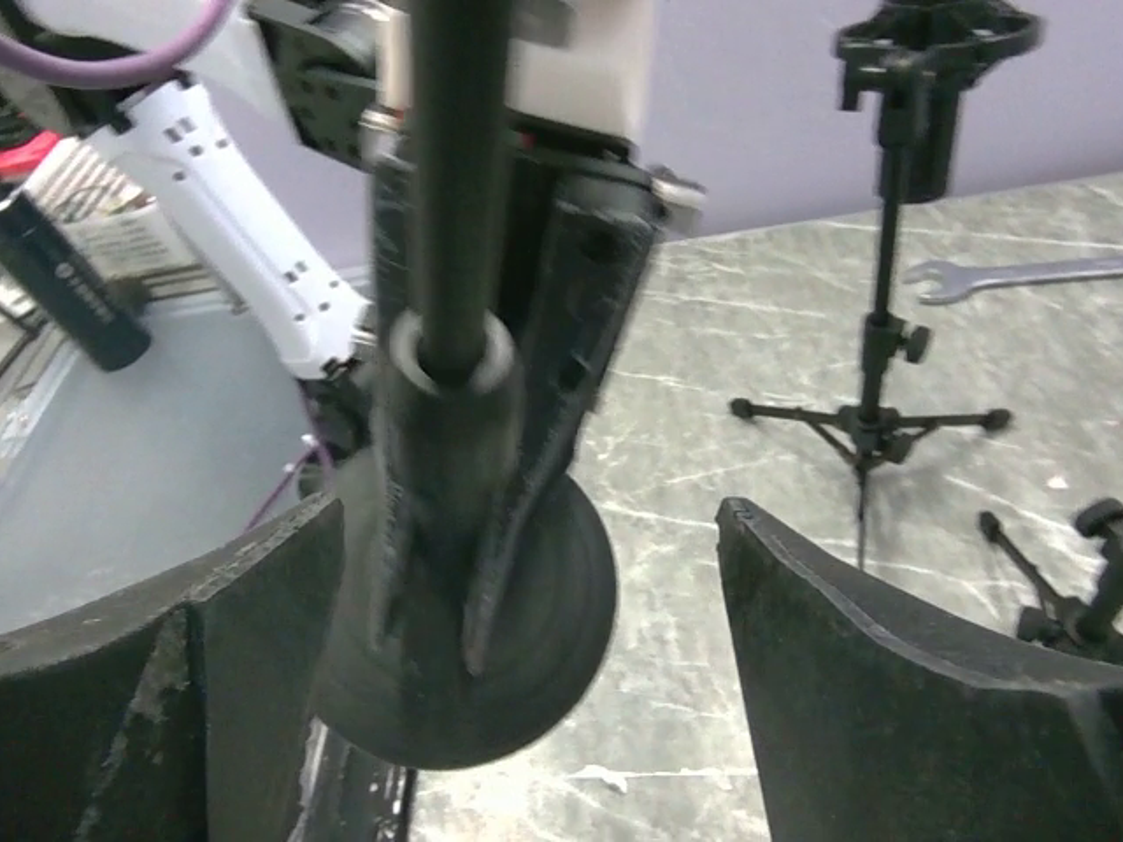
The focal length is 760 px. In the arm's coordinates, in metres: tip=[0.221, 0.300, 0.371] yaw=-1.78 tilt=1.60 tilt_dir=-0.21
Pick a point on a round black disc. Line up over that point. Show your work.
Round black disc: at (432, 718)
Spot straight below the gripper: (528, 512)
Offset right in the picture ≈ -0.047 m
Offset up in the picture ≈ -0.008 m
Picture right, in the arm's axes = (cos(yaw), sin(yaw)) = (cos(-1.78), sin(-1.78)) = (-0.208, -0.978)
Picture up, in the arm's axes = (-sin(yaw), cos(yaw)) = (0.978, -0.208)
Move = offset right * picture right + offset up * picture up = -0.047 * (-0.208, -0.978) + (-0.008) * (0.978, -0.208) = (0.002, 0.048) m
Goal = tip + move = (0.221, 0.300) + (0.002, 0.048) = (0.223, 0.348) m
Length of the move = sqrt(0.002^2 + 0.048^2) = 0.048 m
Lined up before the move (within 0.02 m)? 0.048 >= 0.02, so no
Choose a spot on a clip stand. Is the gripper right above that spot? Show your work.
Clip stand: at (918, 53)
Spot straight below the gripper: (528, 512)
Offset right in the picture ≈ 0.154 m
Offset up in the picture ≈ 0.255 m
Picture right, in the arm's axes = (cos(yaw), sin(yaw)) = (cos(-1.78), sin(-1.78)) = (-0.208, -0.978)
Picture up, in the arm's axes = (-sin(yaw), cos(yaw)) = (0.978, -0.208)
Move = offset right * picture right + offset up * picture up = 0.154 * (-0.208, -0.978) + 0.255 * (0.978, -0.208) = (0.217, -0.204) m
Goal = tip + move = (0.221, 0.300) + (0.217, -0.204) = (0.438, 0.096) m
Length of the move = sqrt(0.217^2 + (-0.204)^2) = 0.298 m
Lined up (within 0.02 m)? 0.298 >= 0.02, so no
